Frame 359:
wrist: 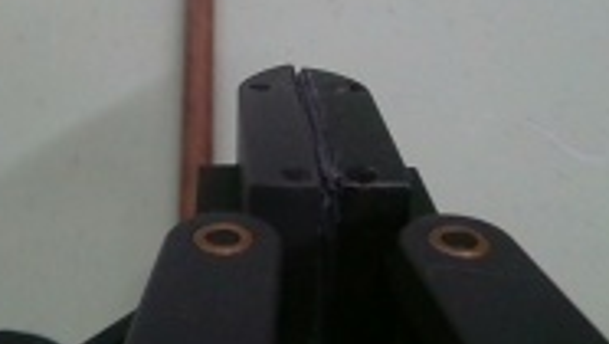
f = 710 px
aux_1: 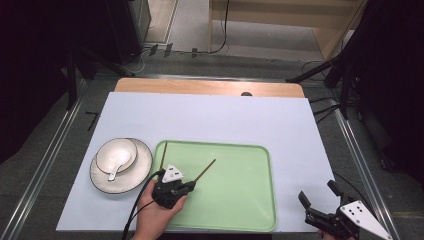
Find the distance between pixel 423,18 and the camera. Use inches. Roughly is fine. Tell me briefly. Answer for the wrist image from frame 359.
It's about 6in away.
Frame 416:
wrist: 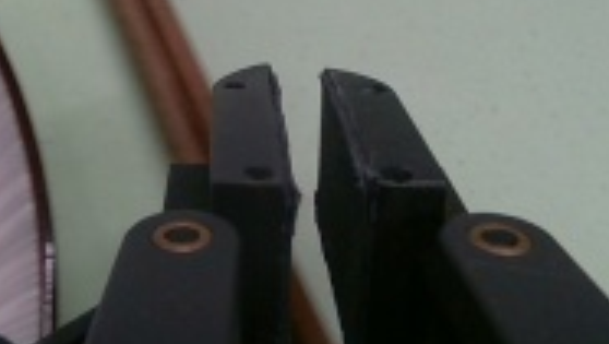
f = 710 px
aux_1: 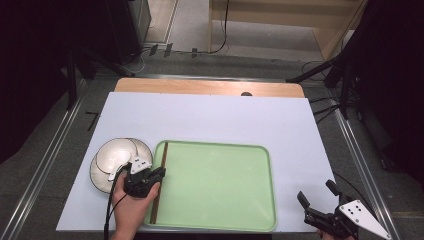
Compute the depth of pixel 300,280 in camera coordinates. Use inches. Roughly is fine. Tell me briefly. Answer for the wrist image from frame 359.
It's roughly 3in from the lens.
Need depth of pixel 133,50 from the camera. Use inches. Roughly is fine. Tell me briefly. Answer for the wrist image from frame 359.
It's about 5in away.
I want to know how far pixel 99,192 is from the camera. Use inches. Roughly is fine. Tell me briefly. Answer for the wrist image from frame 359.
5in from the camera.
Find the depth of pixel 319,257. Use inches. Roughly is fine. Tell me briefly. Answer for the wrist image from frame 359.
I'd estimate 3in.
